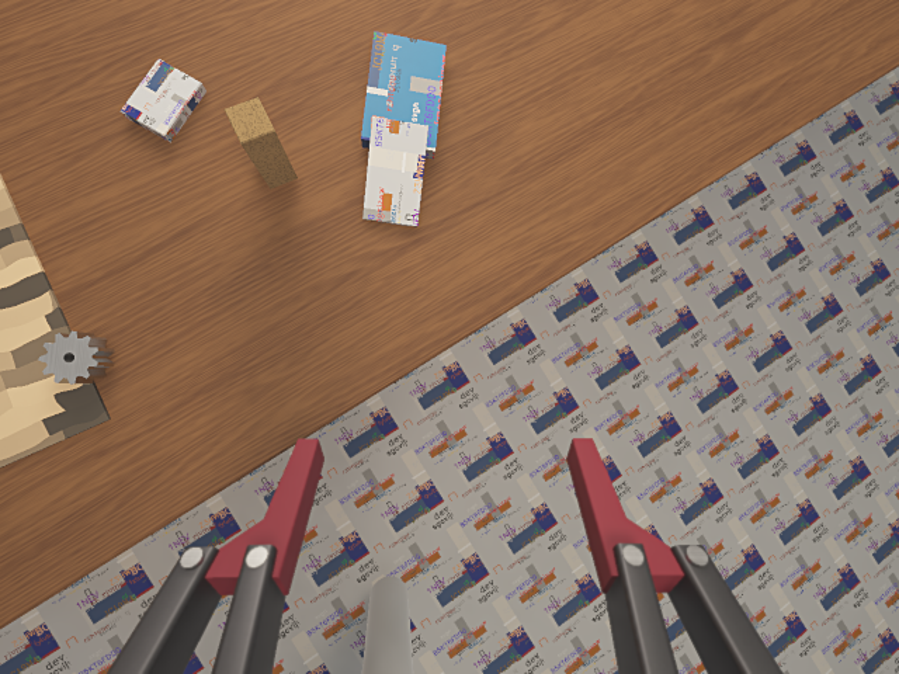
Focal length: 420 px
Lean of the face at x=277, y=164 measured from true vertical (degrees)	0
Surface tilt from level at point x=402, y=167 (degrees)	12
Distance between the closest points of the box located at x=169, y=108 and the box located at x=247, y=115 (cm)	6.3
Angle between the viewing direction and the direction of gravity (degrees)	9
